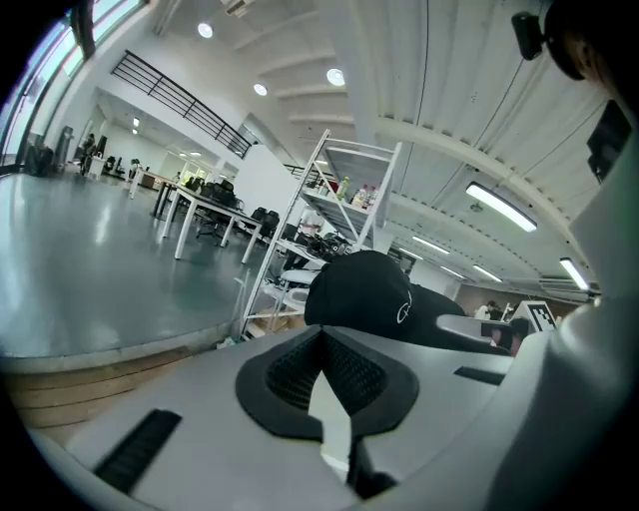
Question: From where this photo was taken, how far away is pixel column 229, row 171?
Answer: 5.7 metres.

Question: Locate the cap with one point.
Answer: column 360, row 293

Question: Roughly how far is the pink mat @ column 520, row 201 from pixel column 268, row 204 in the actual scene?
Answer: I don't see a pink mat.

